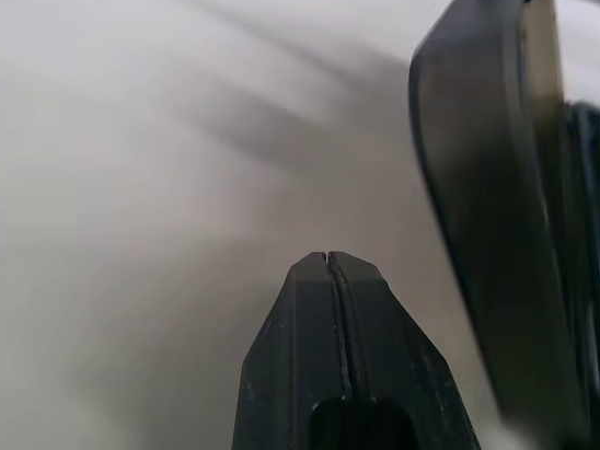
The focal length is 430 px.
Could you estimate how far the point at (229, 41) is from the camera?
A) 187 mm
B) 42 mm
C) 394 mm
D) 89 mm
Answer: A
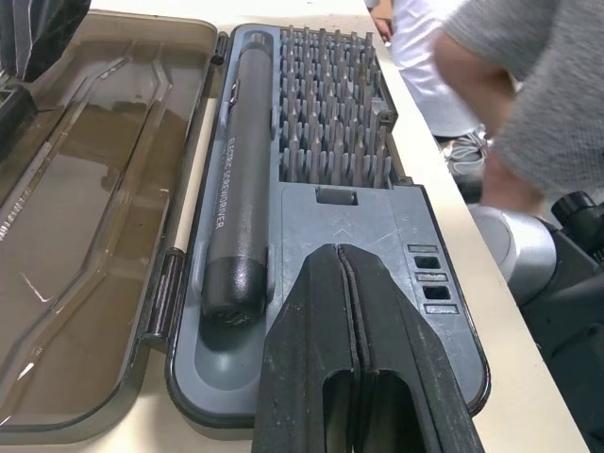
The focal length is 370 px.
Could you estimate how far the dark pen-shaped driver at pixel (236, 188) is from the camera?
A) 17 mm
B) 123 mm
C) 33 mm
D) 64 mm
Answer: B
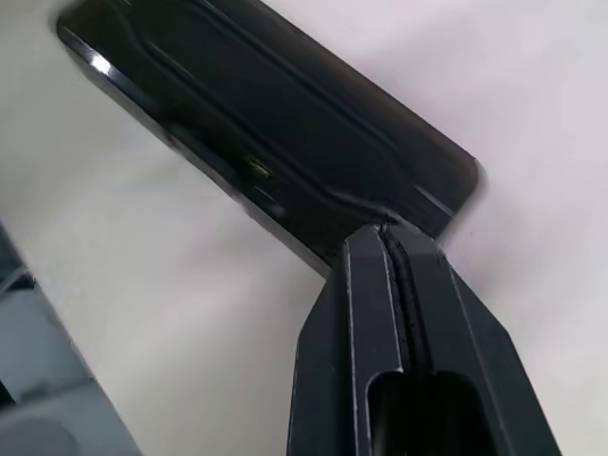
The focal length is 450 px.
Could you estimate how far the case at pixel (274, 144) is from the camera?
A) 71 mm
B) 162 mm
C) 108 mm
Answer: B
